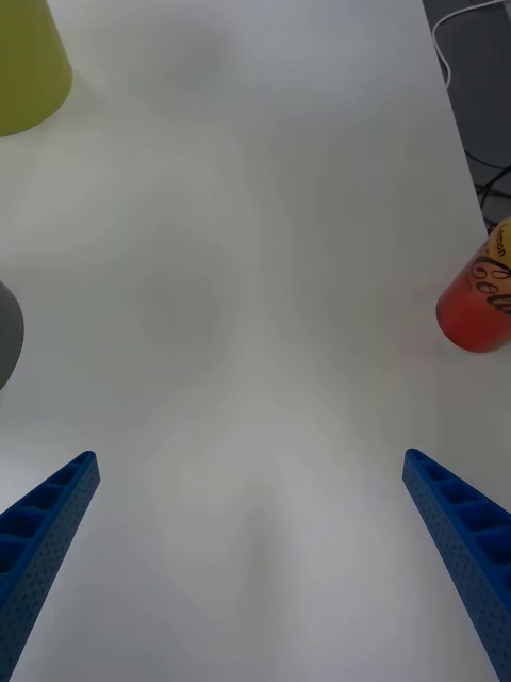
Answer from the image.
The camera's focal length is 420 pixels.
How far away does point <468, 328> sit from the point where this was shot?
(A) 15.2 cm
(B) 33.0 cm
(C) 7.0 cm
(B)

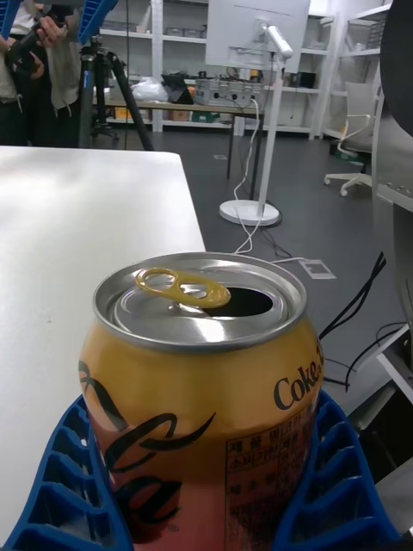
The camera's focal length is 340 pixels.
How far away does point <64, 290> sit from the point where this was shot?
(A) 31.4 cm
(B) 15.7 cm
(A)

